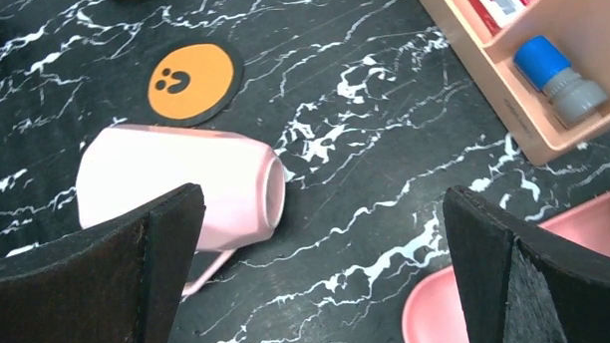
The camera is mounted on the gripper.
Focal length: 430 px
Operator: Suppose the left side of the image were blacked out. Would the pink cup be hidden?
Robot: yes
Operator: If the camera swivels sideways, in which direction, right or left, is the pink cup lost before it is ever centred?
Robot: right
